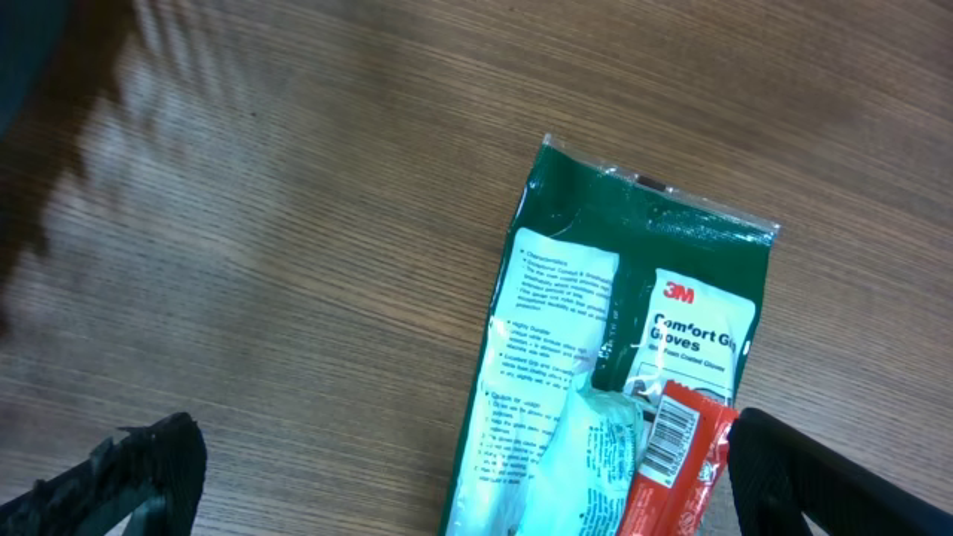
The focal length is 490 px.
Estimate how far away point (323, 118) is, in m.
0.232
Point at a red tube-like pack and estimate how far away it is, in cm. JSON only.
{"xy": [682, 466], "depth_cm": 18.8}
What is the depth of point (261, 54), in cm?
23.0
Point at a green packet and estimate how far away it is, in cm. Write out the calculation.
Position in the image: (630, 291)
Opposite edges: (485, 332), (735, 393)
Span in pixels = sqrt((735 - 485)^2 + (393 - 332)^2) = 257 px
True span ≈ 12.8 cm
Distance = focal length * true span / span in pixels = 490 * 12.8 / 257 = 24.4 cm
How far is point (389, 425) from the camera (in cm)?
22.2
